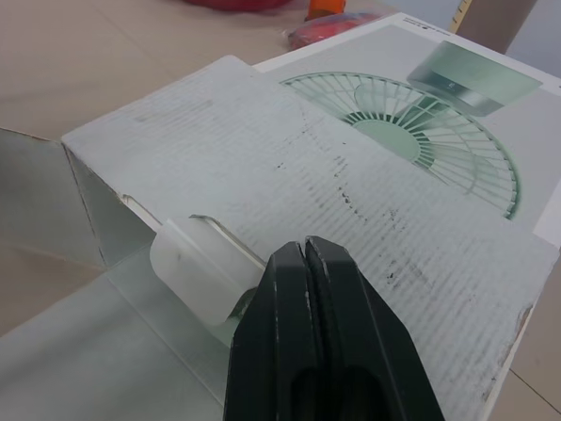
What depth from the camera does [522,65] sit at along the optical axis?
0.766ft

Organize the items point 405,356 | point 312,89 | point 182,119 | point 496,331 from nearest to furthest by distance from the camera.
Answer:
point 405,356 < point 496,331 < point 182,119 < point 312,89

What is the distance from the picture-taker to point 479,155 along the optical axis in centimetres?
16.3

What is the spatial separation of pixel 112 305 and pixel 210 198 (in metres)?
0.095

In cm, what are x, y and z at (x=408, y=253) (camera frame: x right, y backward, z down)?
(4.0, -11.6, 1.4)

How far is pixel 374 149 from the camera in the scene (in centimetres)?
15.0

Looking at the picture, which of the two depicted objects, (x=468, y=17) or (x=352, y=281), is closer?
(x=352, y=281)

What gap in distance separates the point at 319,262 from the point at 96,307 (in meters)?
0.139

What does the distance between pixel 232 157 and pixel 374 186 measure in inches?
2.08

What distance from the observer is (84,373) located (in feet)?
0.503

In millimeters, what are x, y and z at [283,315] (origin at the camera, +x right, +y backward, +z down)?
(1, -65, 19)

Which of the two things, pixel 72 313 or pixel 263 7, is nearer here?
pixel 72 313

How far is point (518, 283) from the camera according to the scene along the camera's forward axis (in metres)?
0.115

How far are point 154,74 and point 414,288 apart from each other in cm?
30.4

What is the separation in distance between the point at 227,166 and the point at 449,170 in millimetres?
92

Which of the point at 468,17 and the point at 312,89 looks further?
the point at 468,17

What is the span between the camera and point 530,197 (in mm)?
148

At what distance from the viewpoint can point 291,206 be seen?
123 mm

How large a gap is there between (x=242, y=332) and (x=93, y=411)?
12.0cm

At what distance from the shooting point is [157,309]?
178mm

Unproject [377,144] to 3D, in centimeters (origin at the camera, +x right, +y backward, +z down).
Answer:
(4.0, -15.2, -2.7)

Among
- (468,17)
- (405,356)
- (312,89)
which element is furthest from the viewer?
(468,17)

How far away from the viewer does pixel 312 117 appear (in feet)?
0.520
